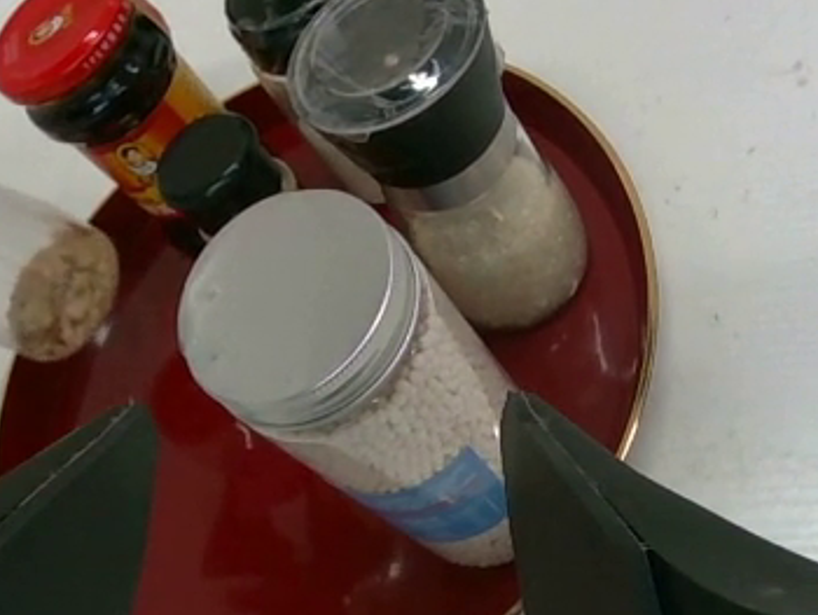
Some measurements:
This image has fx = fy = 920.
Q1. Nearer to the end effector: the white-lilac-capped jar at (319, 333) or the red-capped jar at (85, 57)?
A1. white-lilac-capped jar

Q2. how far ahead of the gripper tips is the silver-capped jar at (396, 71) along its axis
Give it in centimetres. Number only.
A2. 13.2

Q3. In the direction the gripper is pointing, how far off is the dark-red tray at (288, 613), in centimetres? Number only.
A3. 4.9

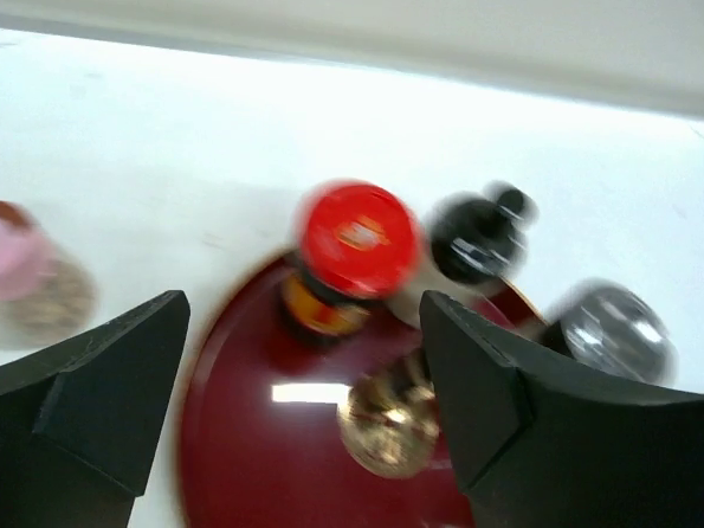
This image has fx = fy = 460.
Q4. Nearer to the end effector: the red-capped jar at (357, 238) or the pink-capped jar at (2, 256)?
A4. red-capped jar

